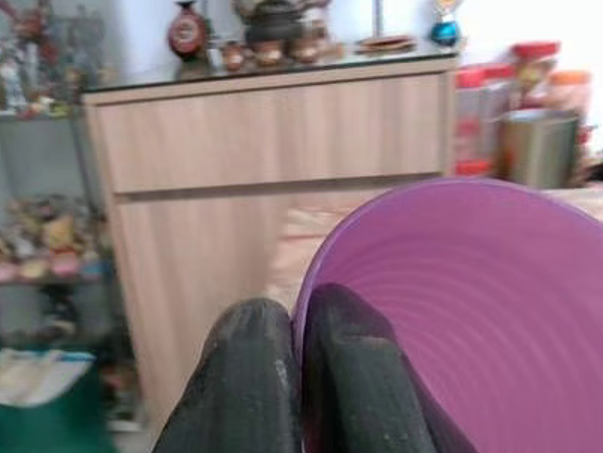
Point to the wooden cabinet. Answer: 270,205
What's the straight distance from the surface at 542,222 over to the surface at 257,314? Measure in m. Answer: I get 0.071 meters.
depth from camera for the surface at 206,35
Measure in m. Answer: Looks like 1.264 meters.
